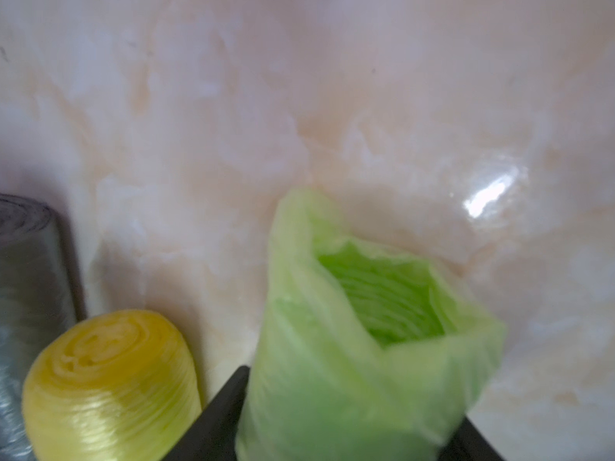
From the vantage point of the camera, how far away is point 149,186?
3.80 inches

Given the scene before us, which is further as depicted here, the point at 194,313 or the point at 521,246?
the point at 194,313

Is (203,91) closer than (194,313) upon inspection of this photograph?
Yes

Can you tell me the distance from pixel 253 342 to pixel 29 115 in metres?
0.112

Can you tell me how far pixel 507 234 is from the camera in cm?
6.9

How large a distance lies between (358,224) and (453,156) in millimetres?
31

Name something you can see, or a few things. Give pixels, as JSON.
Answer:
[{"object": "green roll", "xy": [340, 340]}]

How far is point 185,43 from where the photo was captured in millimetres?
74

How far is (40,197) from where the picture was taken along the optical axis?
4.45 inches

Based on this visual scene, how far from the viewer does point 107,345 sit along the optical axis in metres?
0.096

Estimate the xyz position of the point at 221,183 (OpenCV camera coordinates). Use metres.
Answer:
(-0.028, -0.014, 0.088)

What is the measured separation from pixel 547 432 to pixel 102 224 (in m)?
0.186

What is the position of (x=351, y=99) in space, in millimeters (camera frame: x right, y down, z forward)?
(12, -32, 68)

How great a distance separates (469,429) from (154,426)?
0.335 ft

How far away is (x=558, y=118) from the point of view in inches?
2.23

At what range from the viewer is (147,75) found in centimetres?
8.1

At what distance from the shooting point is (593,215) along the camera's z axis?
6.2 cm

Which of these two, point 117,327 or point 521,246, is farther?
point 117,327
